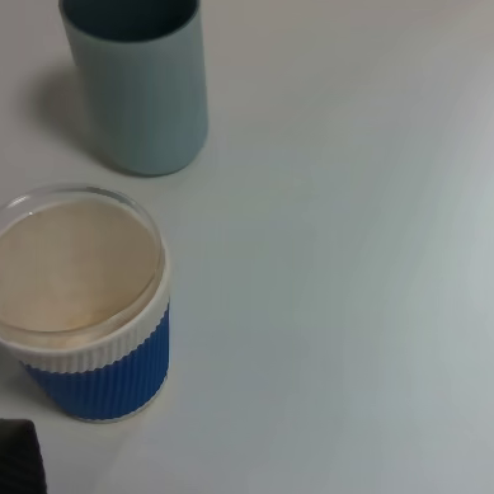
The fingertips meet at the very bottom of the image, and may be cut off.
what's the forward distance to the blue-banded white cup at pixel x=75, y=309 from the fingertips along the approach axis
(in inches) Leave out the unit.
8.3
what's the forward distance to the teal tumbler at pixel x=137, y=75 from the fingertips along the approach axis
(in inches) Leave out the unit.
11.7
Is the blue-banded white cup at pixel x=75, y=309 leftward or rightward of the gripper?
left
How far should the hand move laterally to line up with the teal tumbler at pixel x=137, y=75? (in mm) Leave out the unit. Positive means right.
-99
